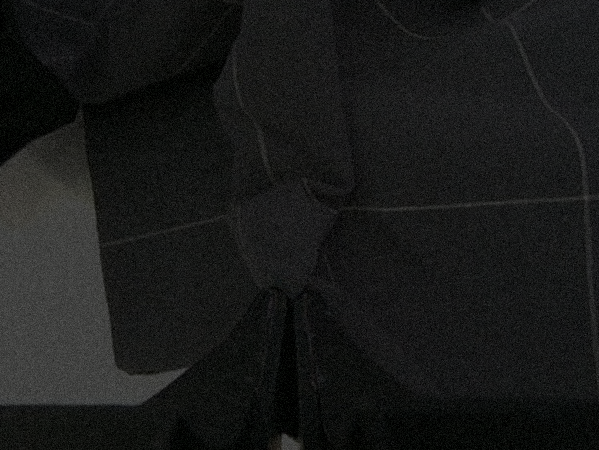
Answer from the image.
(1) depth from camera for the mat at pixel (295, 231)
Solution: Roughly 17.6 centimeters from the viewpoint.
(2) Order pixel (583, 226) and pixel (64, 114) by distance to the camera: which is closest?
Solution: Pixel (583, 226), I think.
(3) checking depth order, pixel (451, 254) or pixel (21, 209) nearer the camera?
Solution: The nearer one is pixel (451, 254).
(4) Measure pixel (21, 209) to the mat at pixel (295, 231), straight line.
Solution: It comes to 17.6 centimeters.
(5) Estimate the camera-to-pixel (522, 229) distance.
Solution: About 22.2 centimeters from the camera.
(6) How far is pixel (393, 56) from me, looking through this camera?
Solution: Somewhere near 23.8 centimeters.
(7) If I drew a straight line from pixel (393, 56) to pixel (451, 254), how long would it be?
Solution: Somewhere around 7.7 centimeters.
